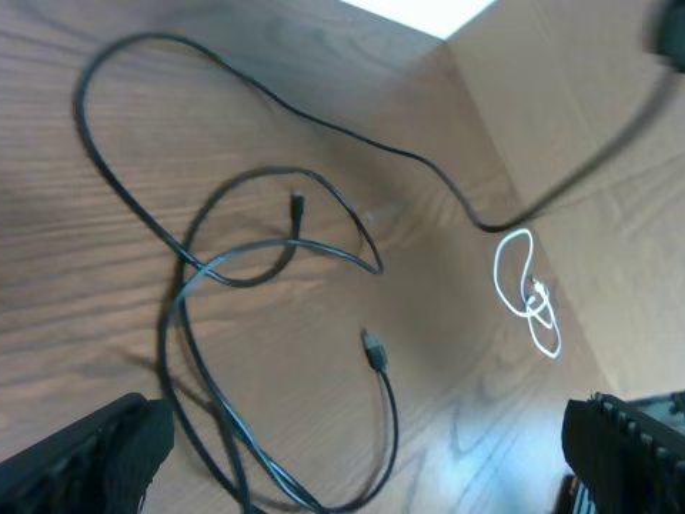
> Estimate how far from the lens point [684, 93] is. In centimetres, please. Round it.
~72 cm.
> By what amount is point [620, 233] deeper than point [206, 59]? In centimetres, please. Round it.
~42 cm.
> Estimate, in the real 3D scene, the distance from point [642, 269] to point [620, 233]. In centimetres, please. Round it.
~8 cm.
